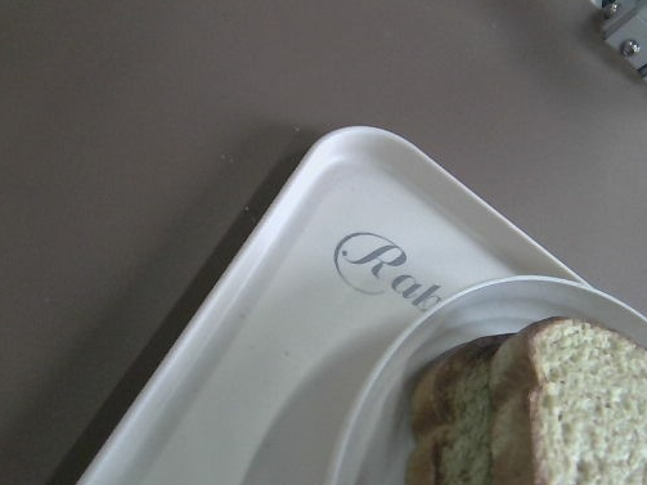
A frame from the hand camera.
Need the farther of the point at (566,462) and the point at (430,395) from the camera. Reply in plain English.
The point at (430,395), I'd say.

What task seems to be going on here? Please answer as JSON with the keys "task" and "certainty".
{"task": "possibly serving food or moving it to or from the tray", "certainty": "low, as a single still image does not show any action"}

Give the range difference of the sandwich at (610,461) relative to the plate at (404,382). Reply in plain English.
Depth difference is -3.2 cm.

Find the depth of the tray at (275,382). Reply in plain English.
It's 19.4 cm away.

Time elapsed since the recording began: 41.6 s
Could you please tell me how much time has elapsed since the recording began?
41.6 s

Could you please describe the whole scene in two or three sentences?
A pale tray with rounded corners rests on a plain grey-brown surface, with dark lettering printed near one corner. A light-coloured round dish sits on the tray and holds what looks like slices of bread or a sandwich. A bit of metallic hardware with screws shows at the top right corner of the view.

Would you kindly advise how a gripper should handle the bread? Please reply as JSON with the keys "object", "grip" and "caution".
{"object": "bread", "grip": "hold it gently by the crust on opposite sides, keeping the slices together", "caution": "use light force, since the soft crumb can be squashed or torn"}

